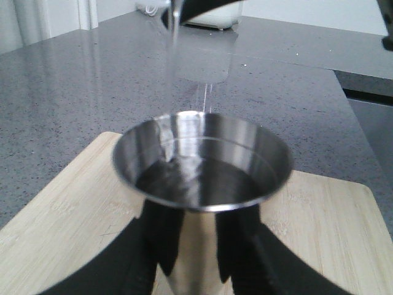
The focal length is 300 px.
what's the real distance point (x=248, y=107) to point (x=197, y=9)
Answer in mm. Tell me briefly. -> About 381 millimetres apart.
what's the real distance point (x=66, y=93) to point (x=198, y=137)
Answer in mm. Tell me briefly. -> About 398 millimetres apart.
what's the real distance point (x=212, y=108) to point (x=72, y=239)
Answer in mm. Tell me briefly. -> About 296 millimetres apart.
Checking: how far is point (x=248, y=107) from my camera right now (mm)? Tell me briefly. -> I'd say 476 millimetres.
Which is nearer to us in this shot, point (x=66, y=93) or point (x=197, y=9)? Tell me briefly. -> It looks like point (x=197, y=9) is nearer.
Which is nearer in depth, point (x=198, y=137) or point (x=72, y=239)? Tell me briefly. -> Pretty sure it's point (x=198, y=137).
what is distance of point (x=35, y=96) to the camera
Answer in mm. Tell me briefly. -> About 430 millimetres.
